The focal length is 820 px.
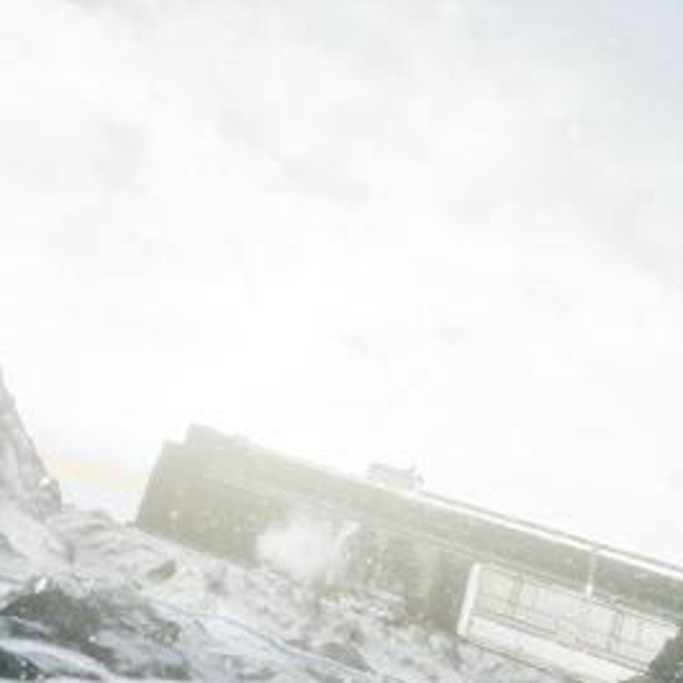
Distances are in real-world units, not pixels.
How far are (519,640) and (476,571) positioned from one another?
276cm

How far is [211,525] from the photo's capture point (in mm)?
34375

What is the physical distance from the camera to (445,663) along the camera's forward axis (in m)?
27.6

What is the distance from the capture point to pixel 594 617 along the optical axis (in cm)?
3011

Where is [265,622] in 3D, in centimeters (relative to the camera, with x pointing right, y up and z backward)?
(-247, -905, -2716)

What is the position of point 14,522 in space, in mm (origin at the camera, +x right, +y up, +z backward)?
(-10964, -6042, -27723)

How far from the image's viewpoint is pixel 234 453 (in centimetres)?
3744

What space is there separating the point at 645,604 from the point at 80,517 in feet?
69.1

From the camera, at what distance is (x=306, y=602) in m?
28.9

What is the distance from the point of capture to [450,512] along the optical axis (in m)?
34.9

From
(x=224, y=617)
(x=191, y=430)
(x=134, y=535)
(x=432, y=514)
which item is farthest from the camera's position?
(x=191, y=430)

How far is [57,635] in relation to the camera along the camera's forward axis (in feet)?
58.8

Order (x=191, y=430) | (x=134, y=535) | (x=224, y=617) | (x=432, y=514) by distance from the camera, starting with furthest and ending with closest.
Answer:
(x=191, y=430), (x=432, y=514), (x=134, y=535), (x=224, y=617)

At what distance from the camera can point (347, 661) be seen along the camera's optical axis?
25.3 metres

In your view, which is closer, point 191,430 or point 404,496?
point 404,496

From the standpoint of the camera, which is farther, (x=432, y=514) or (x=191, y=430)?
(x=191, y=430)

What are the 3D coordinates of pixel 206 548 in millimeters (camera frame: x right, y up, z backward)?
(-5457, -8302, -33610)

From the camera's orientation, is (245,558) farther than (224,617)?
Yes

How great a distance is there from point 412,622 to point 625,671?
745 cm

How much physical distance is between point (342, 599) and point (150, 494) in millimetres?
9520

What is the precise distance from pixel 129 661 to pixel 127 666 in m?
0.25

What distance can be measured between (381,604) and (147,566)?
9.47 metres

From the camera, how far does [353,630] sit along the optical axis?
27.3 metres
